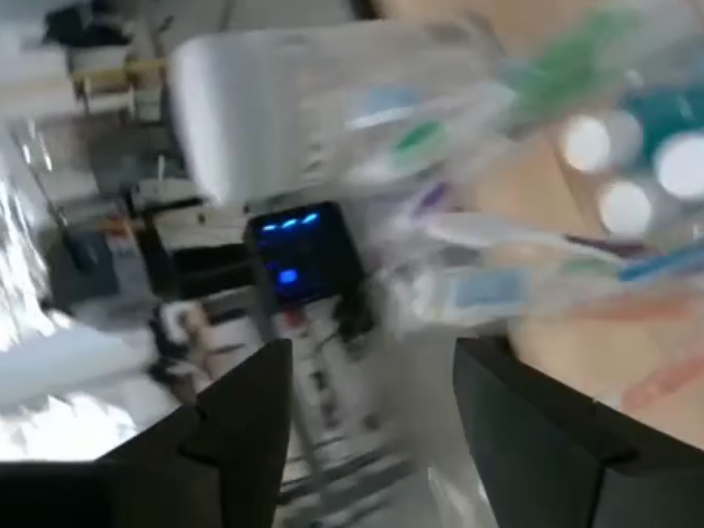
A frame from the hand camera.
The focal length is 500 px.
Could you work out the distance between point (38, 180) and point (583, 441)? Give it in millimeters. approx 3798 millimeters
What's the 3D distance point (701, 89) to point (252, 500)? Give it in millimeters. 216 millimeters
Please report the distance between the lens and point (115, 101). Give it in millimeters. Close to 3517 millimeters.
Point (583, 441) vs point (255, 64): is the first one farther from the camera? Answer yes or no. No
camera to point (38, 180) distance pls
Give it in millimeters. It's roughly 3181 millimeters from the lens.
